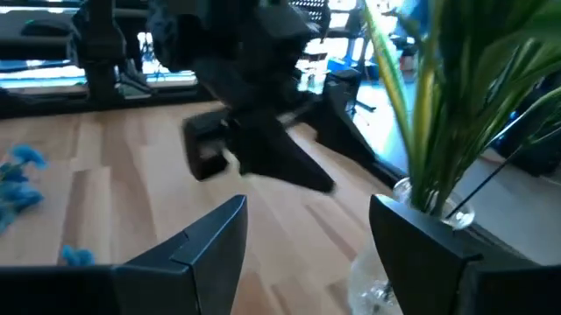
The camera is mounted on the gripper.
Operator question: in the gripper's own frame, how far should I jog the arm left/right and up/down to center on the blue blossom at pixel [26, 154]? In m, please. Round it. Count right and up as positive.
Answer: -0.31, -0.05
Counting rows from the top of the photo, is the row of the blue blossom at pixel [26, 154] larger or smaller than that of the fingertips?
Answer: smaller
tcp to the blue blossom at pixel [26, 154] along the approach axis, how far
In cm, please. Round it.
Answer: 21
